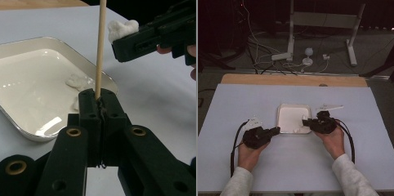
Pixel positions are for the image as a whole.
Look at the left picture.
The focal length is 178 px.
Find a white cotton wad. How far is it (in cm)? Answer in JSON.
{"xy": [122, 29], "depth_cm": 17.3}
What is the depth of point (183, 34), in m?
0.157
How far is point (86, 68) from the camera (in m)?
0.269
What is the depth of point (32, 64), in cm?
25.2
